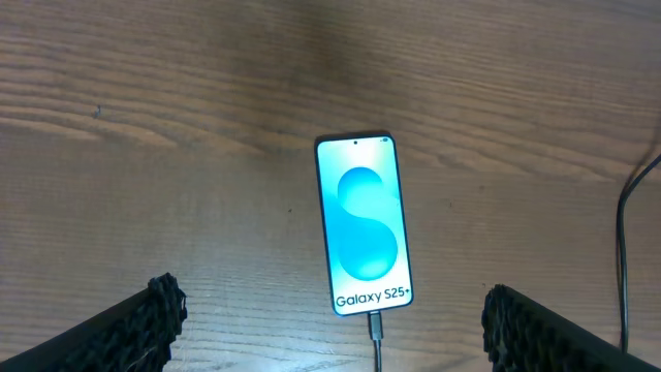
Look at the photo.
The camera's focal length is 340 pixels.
How far to go forward till I'm level with the phone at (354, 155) in centimetres? Return JSON.

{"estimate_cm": 21.6}

The gripper must shift which way to line up with the phone, left or right? Return JSON.

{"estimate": "right"}

